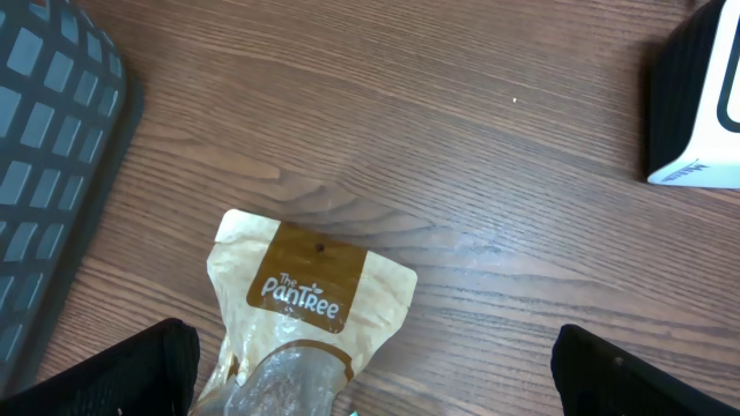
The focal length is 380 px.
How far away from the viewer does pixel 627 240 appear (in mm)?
290

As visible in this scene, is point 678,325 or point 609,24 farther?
point 609,24

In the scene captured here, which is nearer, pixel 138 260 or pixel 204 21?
pixel 138 260

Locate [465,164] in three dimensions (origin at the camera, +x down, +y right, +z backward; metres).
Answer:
(-0.036, 0.076, -0.303)

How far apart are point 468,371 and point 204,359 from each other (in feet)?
0.676

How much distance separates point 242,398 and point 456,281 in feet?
0.558

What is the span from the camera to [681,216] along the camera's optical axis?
29.0 cm

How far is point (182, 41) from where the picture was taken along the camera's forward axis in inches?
12.96

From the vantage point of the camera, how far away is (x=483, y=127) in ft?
1.005

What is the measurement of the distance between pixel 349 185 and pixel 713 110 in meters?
0.247

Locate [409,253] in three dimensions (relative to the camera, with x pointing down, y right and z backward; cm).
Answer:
(3.5, 3.0, -29.7)

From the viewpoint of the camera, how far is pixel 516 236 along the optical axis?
0.294m

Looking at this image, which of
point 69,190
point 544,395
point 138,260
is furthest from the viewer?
point 138,260

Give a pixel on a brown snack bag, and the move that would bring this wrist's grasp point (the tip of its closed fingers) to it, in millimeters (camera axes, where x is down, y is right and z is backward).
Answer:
(306, 301), offset (28, -42, -155)

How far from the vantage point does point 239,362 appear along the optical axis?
243 millimetres

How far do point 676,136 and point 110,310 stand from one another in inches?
17.48

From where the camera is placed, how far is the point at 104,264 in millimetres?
307

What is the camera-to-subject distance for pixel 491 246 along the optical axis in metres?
0.294
